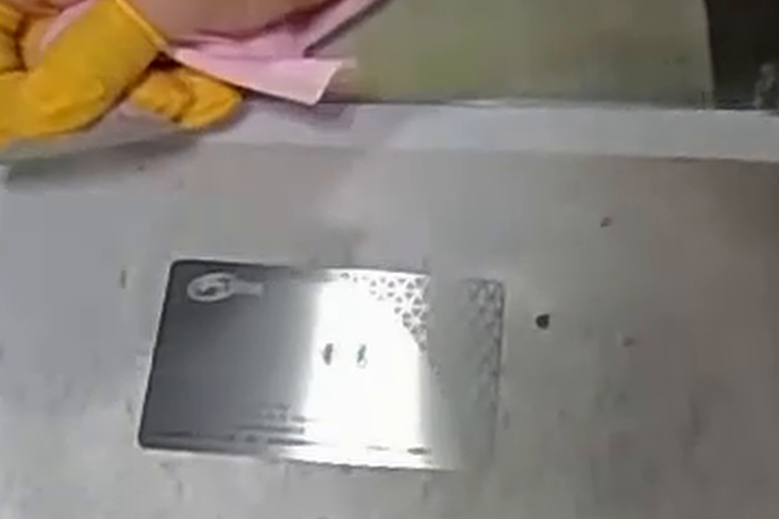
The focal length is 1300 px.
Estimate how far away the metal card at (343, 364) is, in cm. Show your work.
Opposite edges: (151, 353), (500, 382)
Actual size ≈ 8.9 cm
Apparent size = √((500 − 151)² + (382 − 353)²) = 350 px
Distance from the camera = focal length × actual size ÷ apparent size = 1300 × 8.9 ÷ 350 = 33.1 cm
